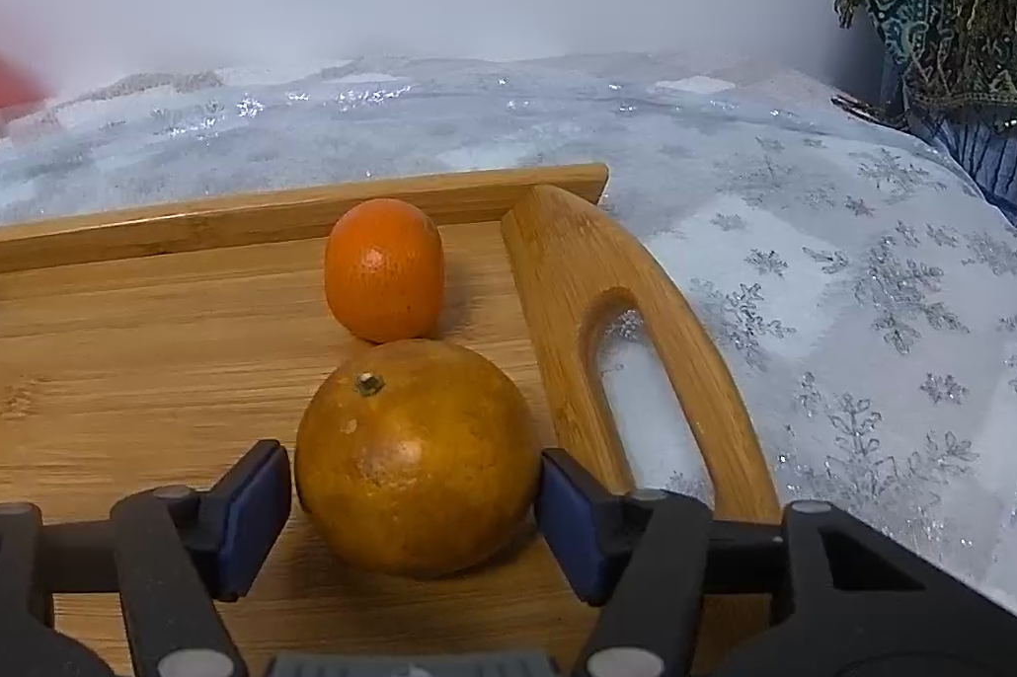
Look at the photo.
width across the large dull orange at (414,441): 44 mm.
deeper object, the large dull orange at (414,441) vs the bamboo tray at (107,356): The bamboo tray.
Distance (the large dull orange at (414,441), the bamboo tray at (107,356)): 150 mm.
